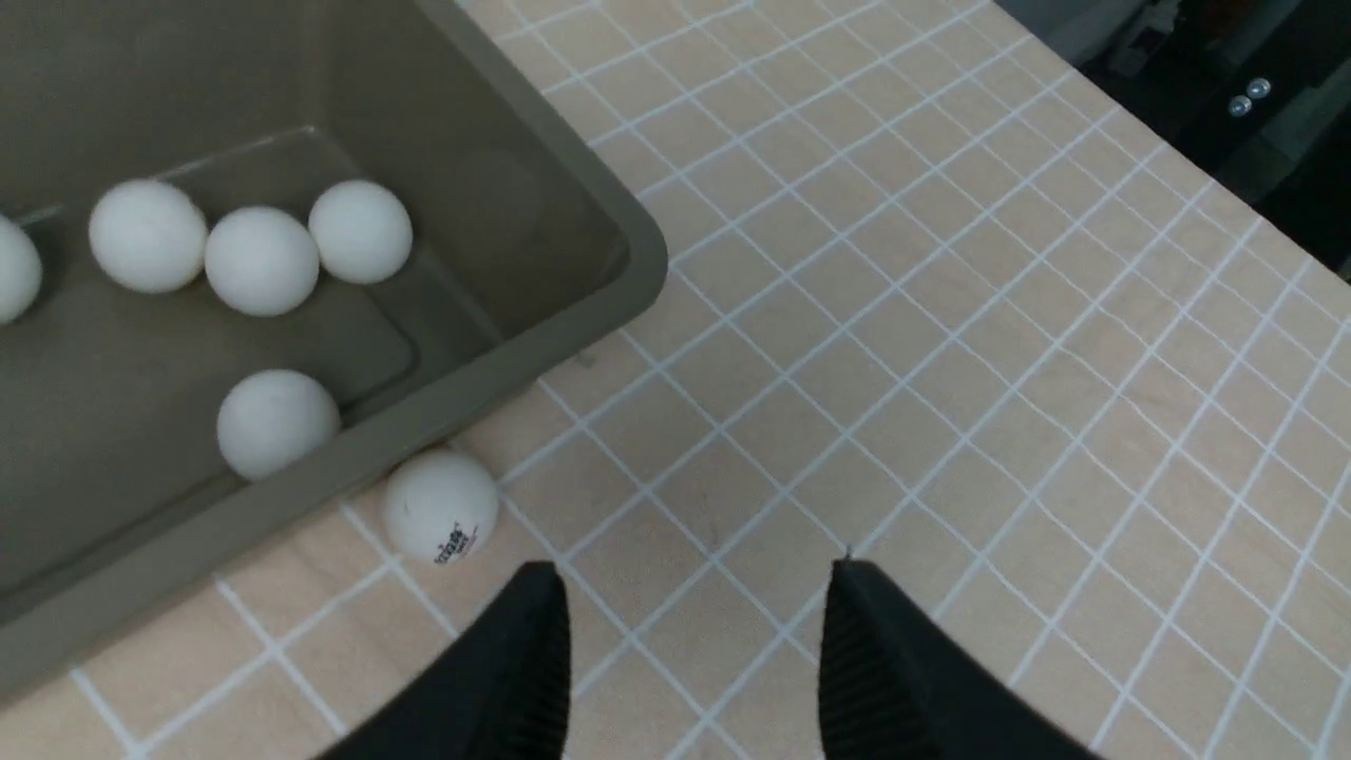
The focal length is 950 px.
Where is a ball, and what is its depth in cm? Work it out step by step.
Location: (279, 420)
Edge pixels: (220, 448), (324, 389)
Apparent size = √((324 − 220)² + (448 − 389)²) = 120 px
Physical size ≈ 4.0 cm
Depth = focal length × physical size / apparent size = 950 × 4.0 / 120 = 31.7 cm
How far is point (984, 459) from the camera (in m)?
0.463
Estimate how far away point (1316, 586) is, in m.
0.478
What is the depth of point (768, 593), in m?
0.390
